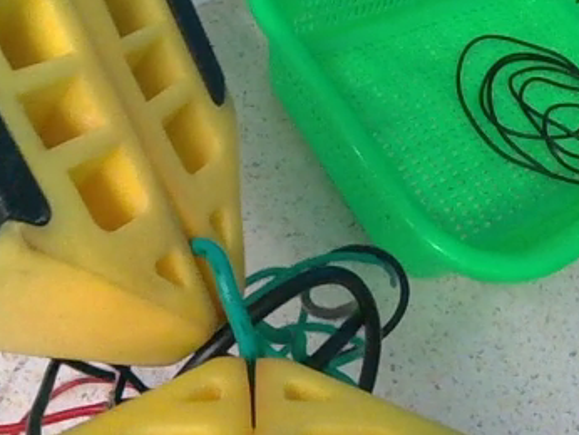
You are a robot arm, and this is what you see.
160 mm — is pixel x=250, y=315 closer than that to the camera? yes
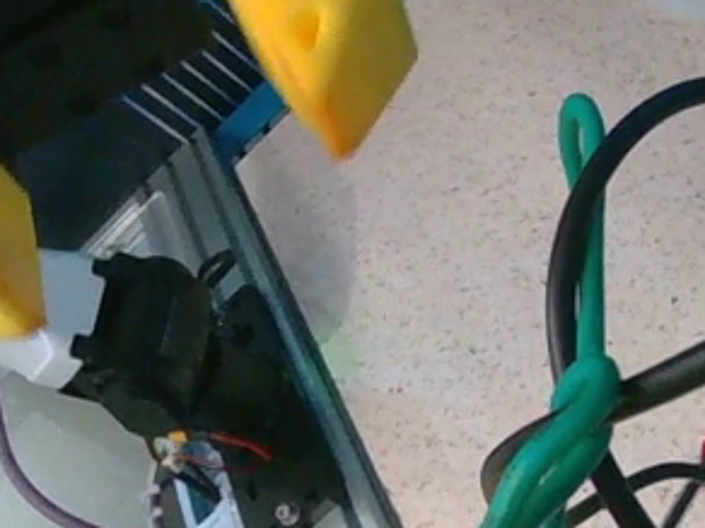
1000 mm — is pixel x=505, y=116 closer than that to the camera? yes
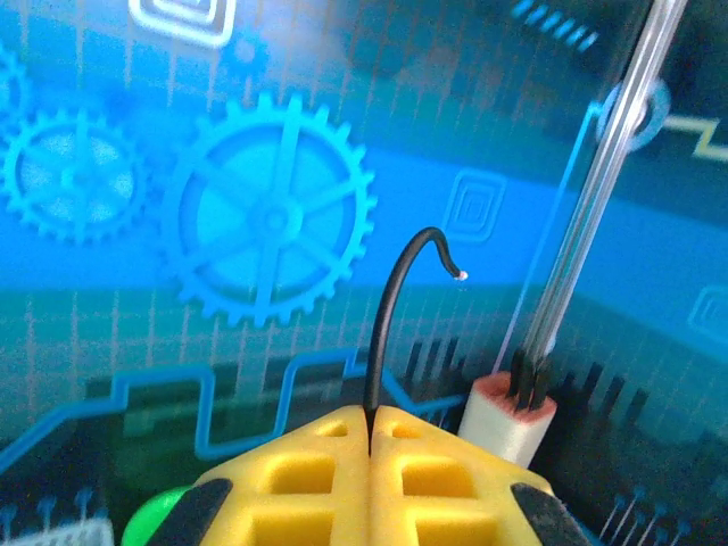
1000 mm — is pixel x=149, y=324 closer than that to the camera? yes
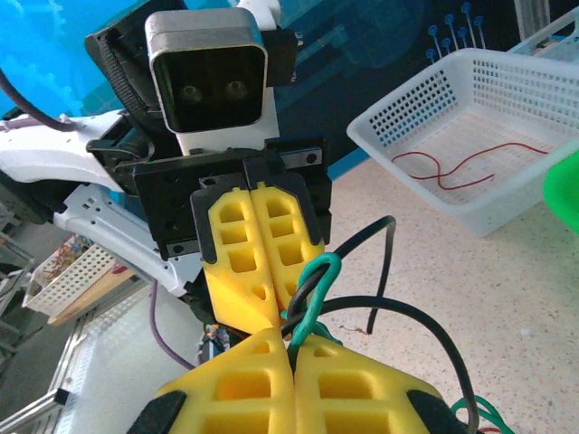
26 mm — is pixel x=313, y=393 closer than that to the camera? no
